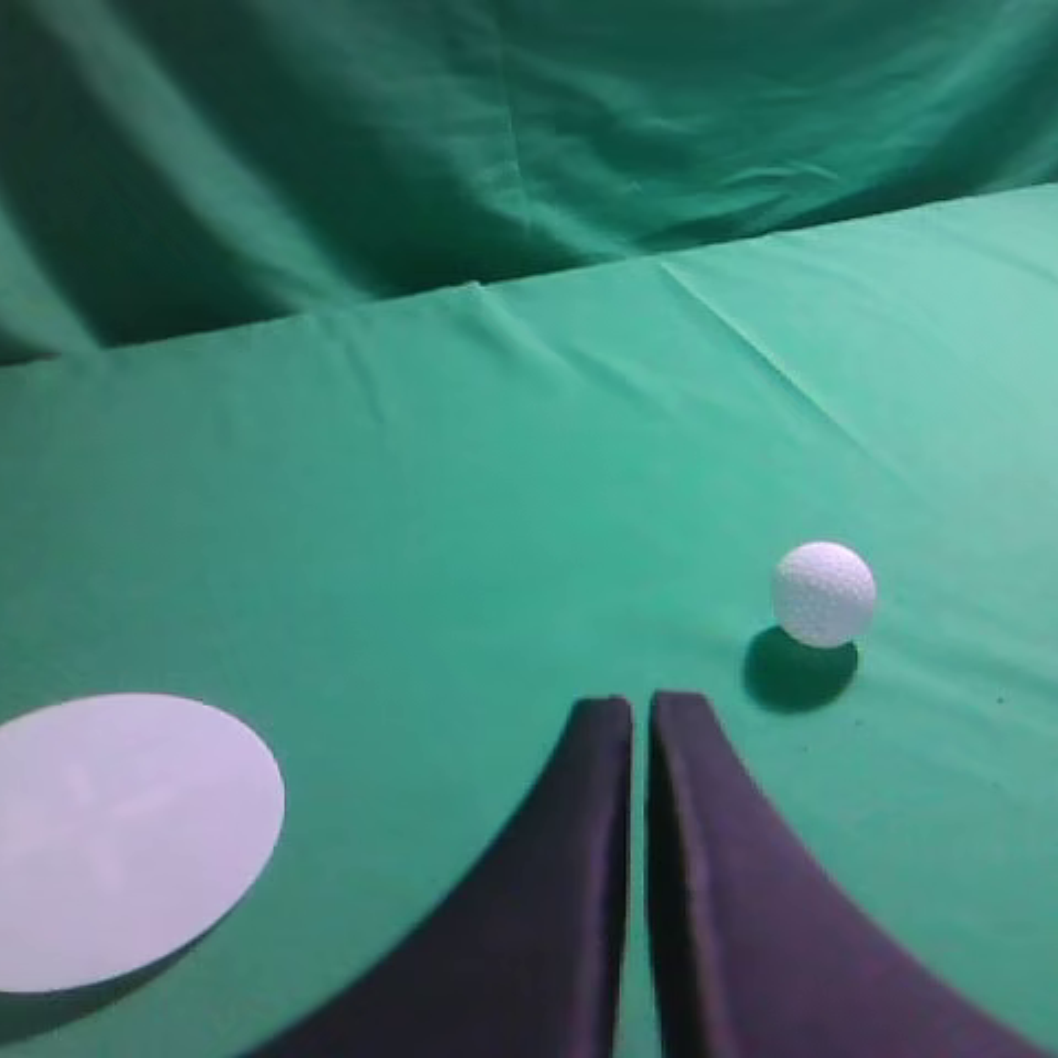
Width of the ball please. Measure in millimetres. Digits only.
Answer: 37
Estimate the distance between the camera and the ball. Measure in millimetres. Digits only.
Answer: 398
